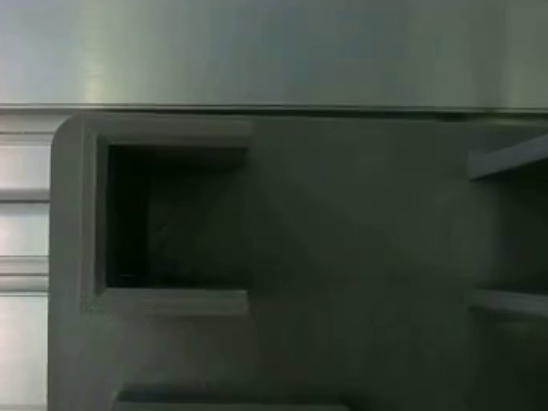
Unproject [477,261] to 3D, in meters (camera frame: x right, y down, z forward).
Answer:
(0.052, 0.015, 0.168)

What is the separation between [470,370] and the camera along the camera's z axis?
166 millimetres

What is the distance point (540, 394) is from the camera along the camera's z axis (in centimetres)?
16.9

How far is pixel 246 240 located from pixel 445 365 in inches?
2.42

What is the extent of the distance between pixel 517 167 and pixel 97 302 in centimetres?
9.7

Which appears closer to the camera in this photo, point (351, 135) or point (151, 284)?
point (151, 284)

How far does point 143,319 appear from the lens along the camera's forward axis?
6.14 inches

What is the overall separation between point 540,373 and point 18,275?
0.460 ft

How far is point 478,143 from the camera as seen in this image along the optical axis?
170 millimetres

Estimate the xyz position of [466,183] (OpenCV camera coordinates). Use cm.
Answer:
(4.9, -0.5, 16.9)

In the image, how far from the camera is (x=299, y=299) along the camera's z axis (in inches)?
6.37

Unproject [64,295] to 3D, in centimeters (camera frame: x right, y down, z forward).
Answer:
(-5.3, 2.3, 15.4)

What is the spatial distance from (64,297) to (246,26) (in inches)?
3.36

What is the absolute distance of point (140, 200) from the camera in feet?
0.513

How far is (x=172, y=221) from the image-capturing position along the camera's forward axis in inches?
6.26

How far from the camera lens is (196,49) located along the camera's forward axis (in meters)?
0.168

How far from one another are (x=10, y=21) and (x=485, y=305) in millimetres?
141

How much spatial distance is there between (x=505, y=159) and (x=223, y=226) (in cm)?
6.8

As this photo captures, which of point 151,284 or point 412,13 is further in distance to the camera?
point 412,13

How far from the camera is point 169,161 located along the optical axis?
0.142 meters

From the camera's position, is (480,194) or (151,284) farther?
(480,194)
